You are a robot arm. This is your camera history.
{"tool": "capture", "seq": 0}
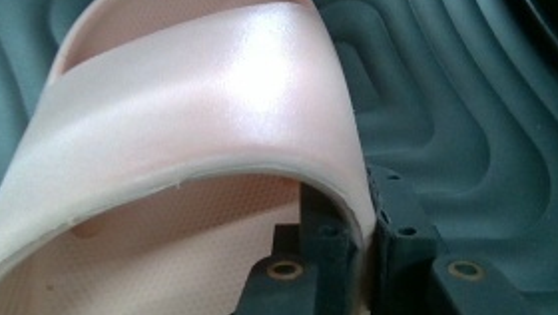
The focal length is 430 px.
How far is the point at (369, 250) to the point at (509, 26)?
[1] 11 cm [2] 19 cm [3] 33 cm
[2]
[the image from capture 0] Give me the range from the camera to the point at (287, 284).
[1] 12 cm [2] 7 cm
[2]
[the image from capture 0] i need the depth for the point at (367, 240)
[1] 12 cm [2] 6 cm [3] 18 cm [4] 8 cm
[4]
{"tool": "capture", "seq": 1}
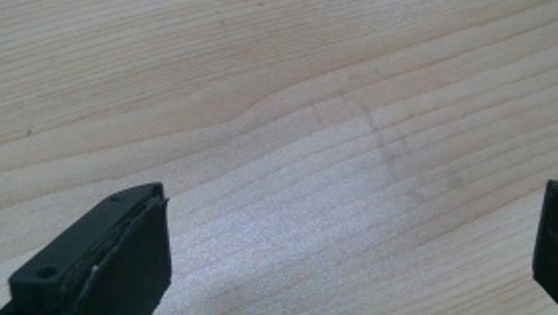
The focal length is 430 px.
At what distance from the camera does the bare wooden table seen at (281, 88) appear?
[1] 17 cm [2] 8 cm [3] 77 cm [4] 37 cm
[1]
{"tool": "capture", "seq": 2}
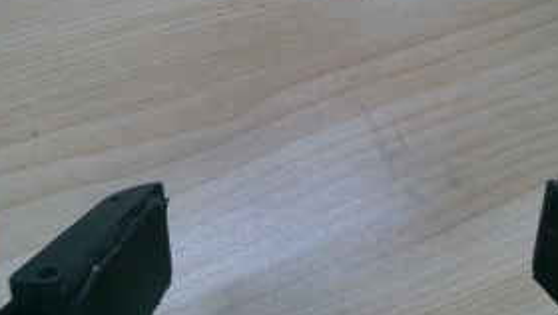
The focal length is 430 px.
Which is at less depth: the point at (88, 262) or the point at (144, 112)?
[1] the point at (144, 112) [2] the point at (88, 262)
[2]
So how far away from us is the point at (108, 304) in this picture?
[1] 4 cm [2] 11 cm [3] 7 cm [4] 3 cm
[3]
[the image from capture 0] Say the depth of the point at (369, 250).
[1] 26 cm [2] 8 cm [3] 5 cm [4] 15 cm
[2]
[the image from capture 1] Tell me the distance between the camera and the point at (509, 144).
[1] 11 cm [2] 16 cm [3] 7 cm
[2]
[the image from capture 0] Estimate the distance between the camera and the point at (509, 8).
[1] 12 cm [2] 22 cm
[2]
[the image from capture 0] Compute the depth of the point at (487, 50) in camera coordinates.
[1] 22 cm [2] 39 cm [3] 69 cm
[1]
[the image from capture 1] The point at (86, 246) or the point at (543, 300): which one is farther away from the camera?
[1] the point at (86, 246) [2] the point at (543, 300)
[2]
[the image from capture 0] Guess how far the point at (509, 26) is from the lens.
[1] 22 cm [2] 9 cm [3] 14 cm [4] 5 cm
[1]
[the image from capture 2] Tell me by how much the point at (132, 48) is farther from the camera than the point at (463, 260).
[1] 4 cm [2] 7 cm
[1]
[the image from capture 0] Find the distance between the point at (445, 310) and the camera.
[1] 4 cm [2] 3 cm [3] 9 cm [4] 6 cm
[4]
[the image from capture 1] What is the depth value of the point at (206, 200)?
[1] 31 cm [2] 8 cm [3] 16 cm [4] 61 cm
[3]
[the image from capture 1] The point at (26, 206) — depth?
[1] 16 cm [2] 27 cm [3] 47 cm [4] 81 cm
[1]
